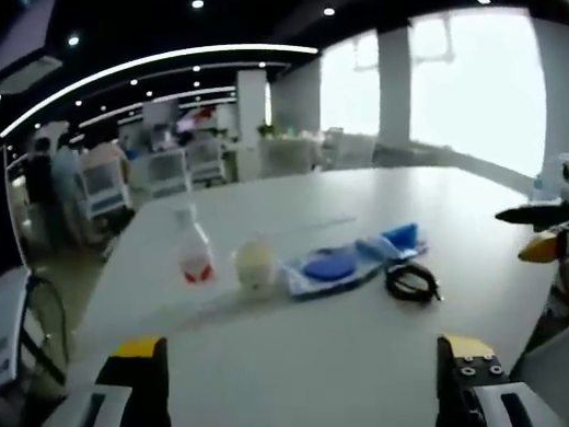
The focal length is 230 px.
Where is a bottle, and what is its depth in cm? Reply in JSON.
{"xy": [195, 255], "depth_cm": 30.8}
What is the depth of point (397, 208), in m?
0.752
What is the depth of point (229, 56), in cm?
361.9
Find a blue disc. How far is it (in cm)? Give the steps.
Position in the image: (331, 266)
Edge pixels: (302, 270), (355, 264)
Size in the image = √((355 - 302)² + (270 - 264)²) = 53 px
Actual size ≈ 10.5 cm
Distance = focal length · actual size / size in the image = 230 · 10.5 / 53 = 45.6 cm
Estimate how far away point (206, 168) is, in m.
2.748
